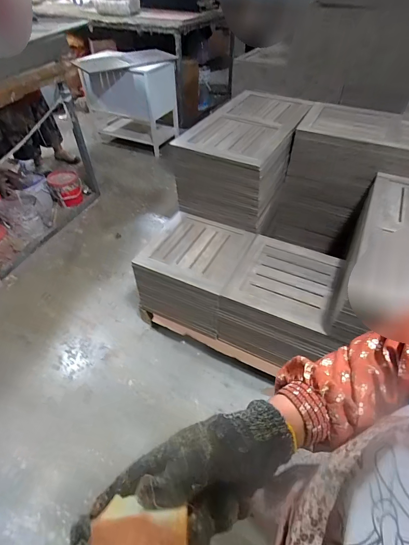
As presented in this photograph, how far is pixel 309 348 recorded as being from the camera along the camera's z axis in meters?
1.002

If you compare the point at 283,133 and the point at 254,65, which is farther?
the point at 254,65

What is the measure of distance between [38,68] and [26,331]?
3.848 feet

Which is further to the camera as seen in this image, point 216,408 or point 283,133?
point 283,133

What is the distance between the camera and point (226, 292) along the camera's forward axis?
105.5cm

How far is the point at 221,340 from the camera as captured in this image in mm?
1253

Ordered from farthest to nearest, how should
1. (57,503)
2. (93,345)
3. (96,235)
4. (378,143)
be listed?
(96,235), (93,345), (378,143), (57,503)

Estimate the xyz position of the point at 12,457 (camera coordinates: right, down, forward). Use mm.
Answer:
(-678, 658, 1048)

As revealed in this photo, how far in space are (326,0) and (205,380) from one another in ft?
6.229

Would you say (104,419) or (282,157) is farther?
(282,157)

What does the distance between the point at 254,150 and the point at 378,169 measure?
1.716 feet

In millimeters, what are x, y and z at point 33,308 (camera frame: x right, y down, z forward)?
(-831, 181, 1478)

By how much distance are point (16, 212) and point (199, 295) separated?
1.207 meters

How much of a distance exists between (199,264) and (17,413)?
2.896 ft

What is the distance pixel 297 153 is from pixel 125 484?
4.571ft

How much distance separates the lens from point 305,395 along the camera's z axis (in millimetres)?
274

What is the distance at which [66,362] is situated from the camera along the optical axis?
51.37 inches

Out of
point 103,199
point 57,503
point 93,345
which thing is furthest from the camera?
point 103,199

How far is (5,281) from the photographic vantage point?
1608mm

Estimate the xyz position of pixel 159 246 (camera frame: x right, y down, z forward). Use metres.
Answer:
(-0.178, -0.104, 1.217)

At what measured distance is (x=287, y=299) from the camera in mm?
1040

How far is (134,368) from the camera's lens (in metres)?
1.302

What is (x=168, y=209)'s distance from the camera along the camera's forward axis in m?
2.130
